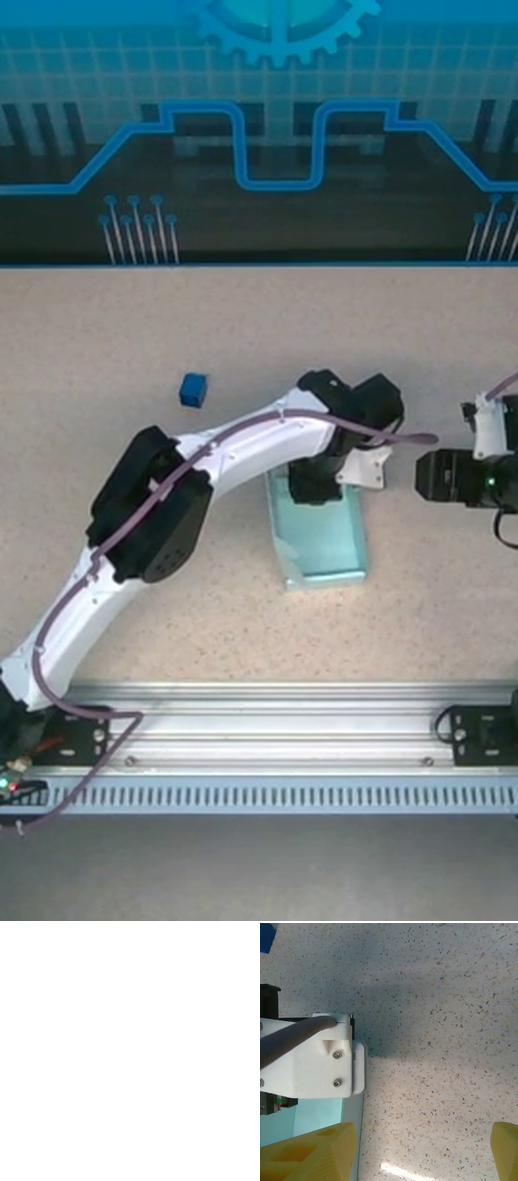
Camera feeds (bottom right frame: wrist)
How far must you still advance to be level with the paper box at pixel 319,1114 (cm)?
12.1 centimetres or so.
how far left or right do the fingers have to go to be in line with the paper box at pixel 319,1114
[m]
Should be 0.120 metres to the left.
